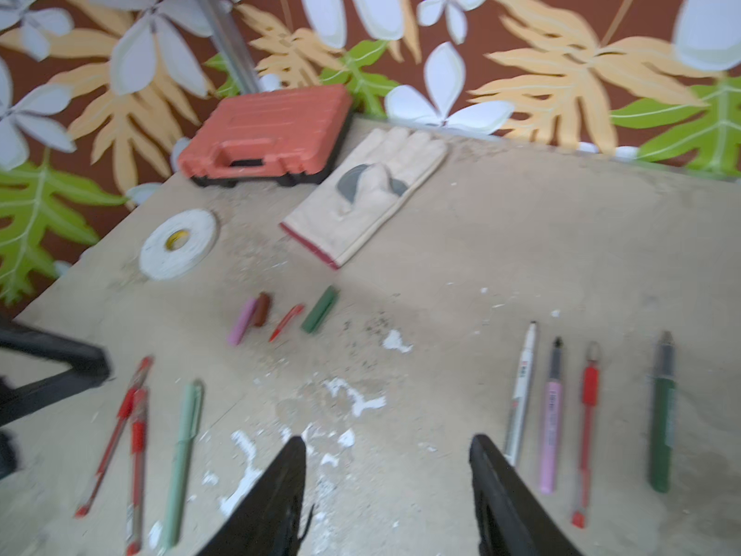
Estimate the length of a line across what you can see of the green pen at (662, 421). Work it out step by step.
True size ≈ 12.6 cm
Edge pixels: (658, 492), (669, 332)
Size in pixels = sqrt((669 - 658)^2 + (492 - 332)^2) = 160 px
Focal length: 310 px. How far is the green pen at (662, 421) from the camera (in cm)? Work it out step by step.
Distance from the camera = focal length * true size / size in pixels = 310 * 12.6 / 160 = 24.4 cm
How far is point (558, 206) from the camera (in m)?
0.379
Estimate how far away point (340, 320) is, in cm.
35.9
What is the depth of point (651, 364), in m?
0.272
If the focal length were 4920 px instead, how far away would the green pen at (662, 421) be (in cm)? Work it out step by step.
Distance from the camera = focal length * true size / size in pixels = 4920 * 12.6 / 160 = 387.4 cm
